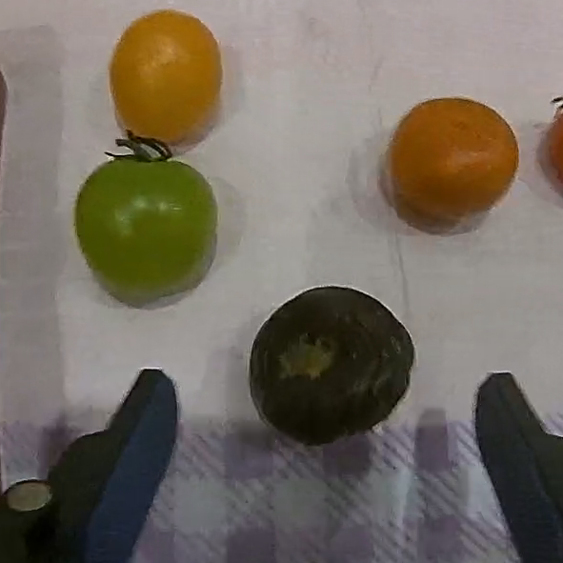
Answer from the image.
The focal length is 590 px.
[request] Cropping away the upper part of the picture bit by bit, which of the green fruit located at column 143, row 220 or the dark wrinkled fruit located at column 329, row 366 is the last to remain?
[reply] the dark wrinkled fruit
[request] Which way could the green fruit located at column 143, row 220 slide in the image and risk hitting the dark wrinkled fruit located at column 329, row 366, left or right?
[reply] right
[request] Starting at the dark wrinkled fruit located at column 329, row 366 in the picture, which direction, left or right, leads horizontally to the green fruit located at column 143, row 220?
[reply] left
